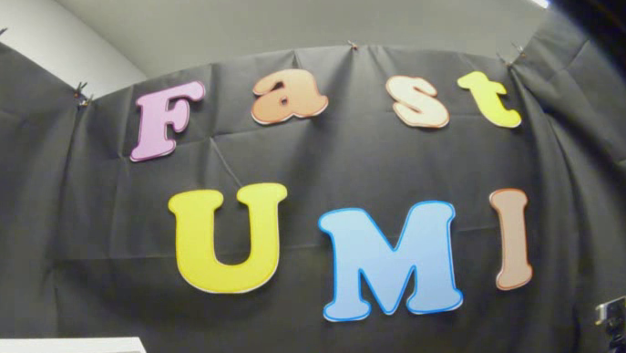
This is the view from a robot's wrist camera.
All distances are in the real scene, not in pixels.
Measured point to point, the spot at pixel (x=208, y=140) and the spot at pixel (x=218, y=28) are 173.8 centimetres apart.
The distance separating the spot at pixel (x=289, y=215) and the spot at pixel (x=29, y=147) is roughly 98.3 centimetres.
Looking through the camera, the spot at pixel (x=289, y=215) is about 77.1 centimetres away.
The z-distance from the camera to the spot at pixel (x=208, y=140) is 89.5 centimetres.
Judging by eye, the spot at pixel (x=52, y=239) is 69.1 centimetres from the camera.
The distance between the camera and the spot at pixel (x=430, y=131) comes out to 83.1 centimetres.
The distance between the camera and the spot at pixel (x=218, y=28) comes out to 203.1 centimetres.
